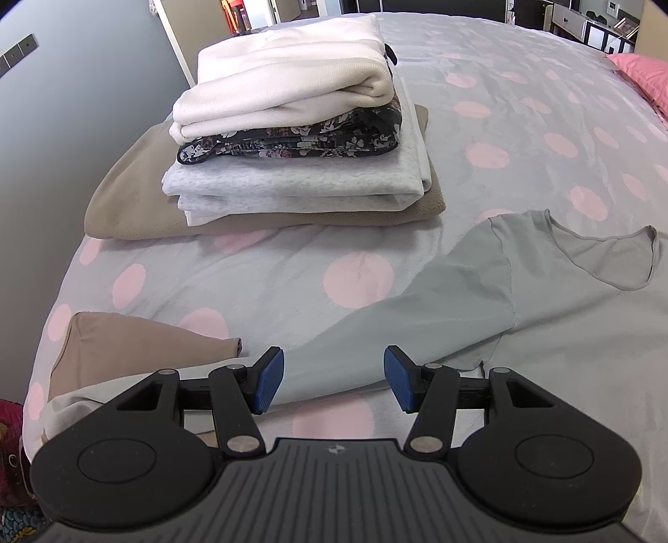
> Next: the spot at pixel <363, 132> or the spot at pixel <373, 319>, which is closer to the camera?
spot at pixel <363, 132>
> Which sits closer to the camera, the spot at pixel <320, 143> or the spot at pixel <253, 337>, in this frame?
spot at pixel <320, 143>
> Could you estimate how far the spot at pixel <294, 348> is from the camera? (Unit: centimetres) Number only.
29.5
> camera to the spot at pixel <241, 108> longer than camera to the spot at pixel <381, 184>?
no
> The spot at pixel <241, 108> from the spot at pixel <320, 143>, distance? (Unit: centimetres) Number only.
7.7
